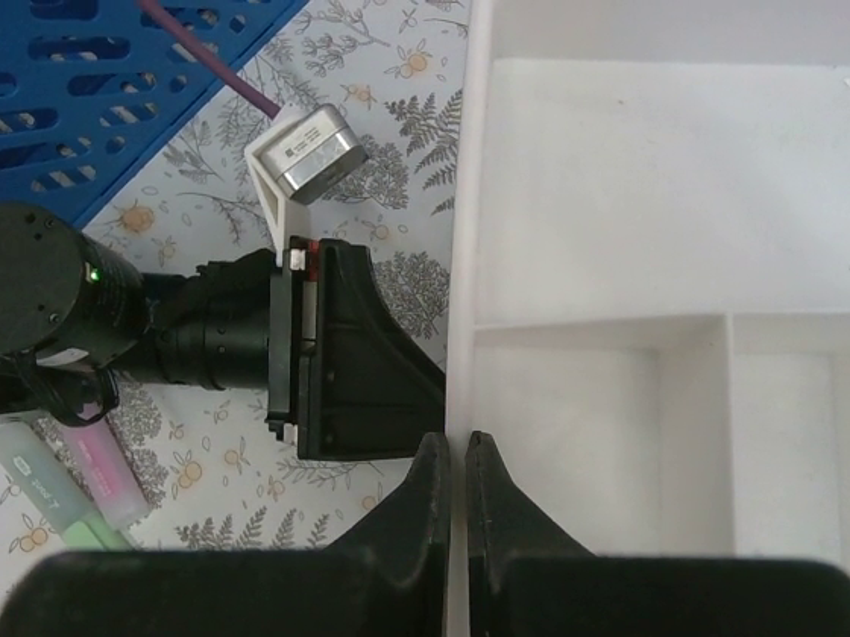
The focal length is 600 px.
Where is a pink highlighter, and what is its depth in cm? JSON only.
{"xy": [94, 448], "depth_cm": 34.3}
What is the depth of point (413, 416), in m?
0.282
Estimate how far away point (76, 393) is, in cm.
26.2
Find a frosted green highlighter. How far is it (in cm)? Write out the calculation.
Location: (31, 463)
Edges: (40, 508), (72, 481)
Size in the image = √((72 − 40)² + (508 − 481)²) = 42 px
Real size ≈ 2.3 cm
Depth = focal length × real size / size in the image = 600 × 2.3 / 42 = 32.9 cm
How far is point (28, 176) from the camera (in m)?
0.325
